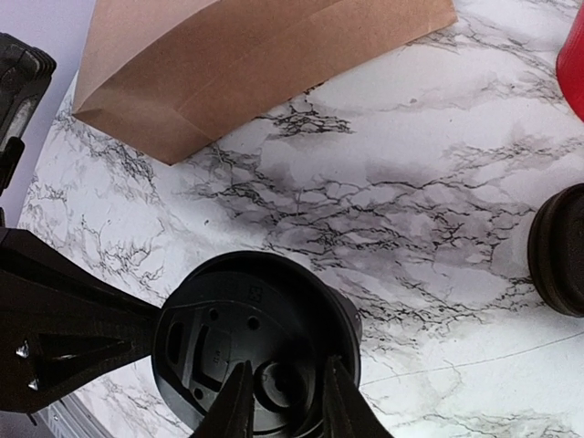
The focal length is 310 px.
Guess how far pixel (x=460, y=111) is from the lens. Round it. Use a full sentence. Seen from the camera, pixel (x=460, y=111) lies at a depth of 0.21 m.
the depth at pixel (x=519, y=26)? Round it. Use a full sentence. The depth of pixel (x=519, y=26) is 0.20 m.
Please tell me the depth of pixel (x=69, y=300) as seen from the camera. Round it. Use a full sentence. Pixel (x=69, y=300) is at a depth of 0.10 m.
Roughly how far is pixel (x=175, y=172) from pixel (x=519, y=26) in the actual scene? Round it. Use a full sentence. Measured point to point, pixel (x=175, y=172) and pixel (x=519, y=26) are 0.36 m apart.
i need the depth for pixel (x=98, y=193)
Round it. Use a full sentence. Seen from the camera, pixel (x=98, y=193) lies at a depth of 0.35 m.
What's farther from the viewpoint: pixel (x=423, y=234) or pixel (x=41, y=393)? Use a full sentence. Comparing how far pixel (x=423, y=234) and pixel (x=41, y=393) are from the camera, the farther is pixel (x=423, y=234).
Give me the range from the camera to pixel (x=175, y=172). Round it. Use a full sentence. Pixel (x=175, y=172) appears at a camera distance of 0.30 m.
